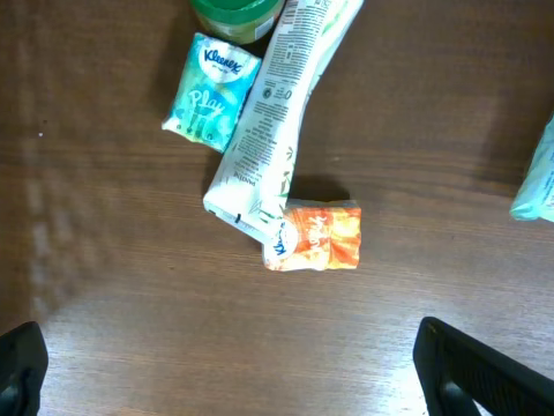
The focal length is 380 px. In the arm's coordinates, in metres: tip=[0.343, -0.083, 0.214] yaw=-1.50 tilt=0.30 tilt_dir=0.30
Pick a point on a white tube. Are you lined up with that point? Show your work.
White tube: at (246, 197)
Going straight down, the gripper lands at: (249, 213)
Error right in the picture ≈ -0.002 m
Error up in the picture ≈ 0.012 m
Picture right, in the arm's axes = (cos(yaw), sin(yaw)) = (cos(-1.50), sin(-1.50)) = (0.071, -0.997)
Picture up, in the arm's axes = (-sin(yaw), cos(yaw)) = (0.997, 0.071)
Move = error right * picture right + error up * picture up = -0.002 * (0.071, -0.997) + 0.012 * (0.997, 0.071) = (0.012, 0.003) m
New position = tip + move = (0.343, -0.083) + (0.012, 0.003) = (0.355, -0.080) m
Length of the move = sqrt(0.012^2 + 0.003^2) = 0.012 m
Lined up (within 0.02 m)? 0.012 < 0.02, so yes
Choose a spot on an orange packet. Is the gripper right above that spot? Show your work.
Orange packet: at (317, 243)
Going straight down, the gripper lands at: (249, 213)
Error right in the picture ≈ 0.053 m
Error up in the picture ≈ -0.024 m
Picture right, in the arm's axes = (cos(yaw), sin(yaw)) = (cos(-1.50), sin(-1.50)) = (0.071, -0.997)
Picture up, in the arm's axes = (-sin(yaw), cos(yaw)) = (0.997, 0.071)
Move = error right * picture right + error up * picture up = 0.053 * (0.071, -0.997) + (-0.024) * (0.997, 0.071) = (-0.020, -0.055) m
New position = tip + move = (0.343, -0.083) + (-0.020, -0.055) = (0.323, -0.138) m
Length of the move = sqrt((-0.020)^2 + (-0.055)^2) = 0.059 m
Lined up (within 0.02 m)? 0.059 >= 0.02, so no
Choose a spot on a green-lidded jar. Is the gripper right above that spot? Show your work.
Green-lidded jar: at (238, 19)
Going straight down, the gripper lands at: (249, 213)
Error right in the picture ≈ -0.008 m
Error up in the picture ≈ 0.125 m
Picture right, in the arm's axes = (cos(yaw), sin(yaw)) = (cos(-1.50), sin(-1.50)) = (0.071, -0.997)
Picture up, in the arm's axes = (-sin(yaw), cos(yaw)) = (0.997, 0.071)
Move = error right * picture right + error up * picture up = -0.008 * (0.071, -0.997) + 0.125 * (0.997, 0.071) = (0.124, 0.017) m
New position = tip + move = (0.343, -0.083) + (0.124, 0.017) = (0.467, -0.066) m
Length of the move = sqrt(0.124^2 + 0.017^2) = 0.125 m
Lined up (within 0.02 m)? 0.125 >= 0.02, so no
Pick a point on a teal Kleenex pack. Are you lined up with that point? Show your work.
Teal Kleenex pack: at (221, 69)
Going straight down, the gripper lands at: (249, 213)
Error right in the picture ≈ -0.023 m
Error up in the picture ≈ 0.104 m
Picture right, in the arm's axes = (cos(yaw), sin(yaw)) = (cos(-1.50), sin(-1.50)) = (0.071, -0.997)
Picture up, in the arm's axes = (-sin(yaw), cos(yaw)) = (0.997, 0.071)
Move = error right * picture right + error up * picture up = -0.023 * (0.071, -0.997) + 0.104 * (0.997, 0.071) = (0.102, 0.030) m
New position = tip + move = (0.343, -0.083) + (0.102, 0.030) = (0.445, -0.053) m
Length of the move = sqrt(0.102^2 + 0.030^2) = 0.106 m
Lined up (within 0.02 m)? 0.106 >= 0.02, so no
